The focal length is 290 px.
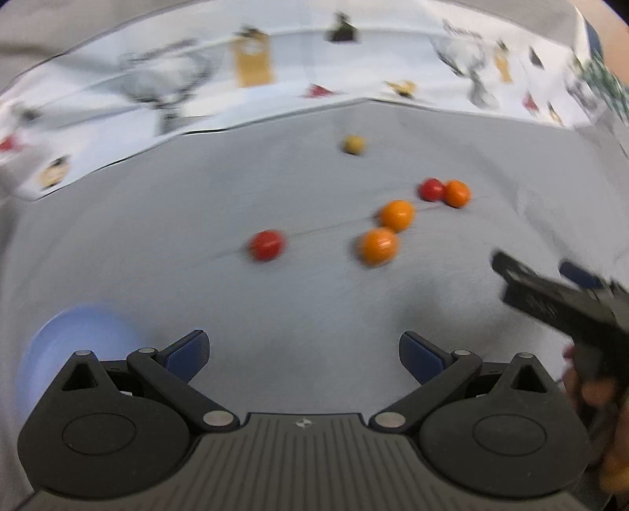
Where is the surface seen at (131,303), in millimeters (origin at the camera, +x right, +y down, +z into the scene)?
(-180, 42, 259)

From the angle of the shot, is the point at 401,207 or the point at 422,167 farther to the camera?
the point at 422,167

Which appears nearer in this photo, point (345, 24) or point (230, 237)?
point (230, 237)

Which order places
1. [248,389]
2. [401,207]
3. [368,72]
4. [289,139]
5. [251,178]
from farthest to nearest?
[368,72], [289,139], [251,178], [401,207], [248,389]

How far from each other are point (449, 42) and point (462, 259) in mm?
492

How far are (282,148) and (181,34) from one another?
27.7 cm

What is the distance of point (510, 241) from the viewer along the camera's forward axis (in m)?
0.313

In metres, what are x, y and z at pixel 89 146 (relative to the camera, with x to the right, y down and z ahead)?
(-0.378, -0.202, 0.374)

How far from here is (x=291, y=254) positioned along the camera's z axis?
295mm

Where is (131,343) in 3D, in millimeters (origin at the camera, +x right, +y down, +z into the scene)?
(-157, 72, 221)

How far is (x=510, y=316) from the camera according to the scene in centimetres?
26.4

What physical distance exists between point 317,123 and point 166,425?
412mm

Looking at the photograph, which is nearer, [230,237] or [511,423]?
[511,423]

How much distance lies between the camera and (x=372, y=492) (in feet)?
0.127

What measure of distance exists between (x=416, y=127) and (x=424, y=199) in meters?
0.149

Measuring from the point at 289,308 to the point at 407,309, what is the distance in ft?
0.370

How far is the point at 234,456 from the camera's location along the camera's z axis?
0.155 ft

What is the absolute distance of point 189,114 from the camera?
40.8 cm

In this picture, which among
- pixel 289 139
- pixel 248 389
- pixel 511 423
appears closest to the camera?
pixel 511 423

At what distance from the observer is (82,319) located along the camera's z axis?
224 millimetres

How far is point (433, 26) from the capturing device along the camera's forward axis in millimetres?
401

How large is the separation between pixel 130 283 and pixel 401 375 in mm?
284

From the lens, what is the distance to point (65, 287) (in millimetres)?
256
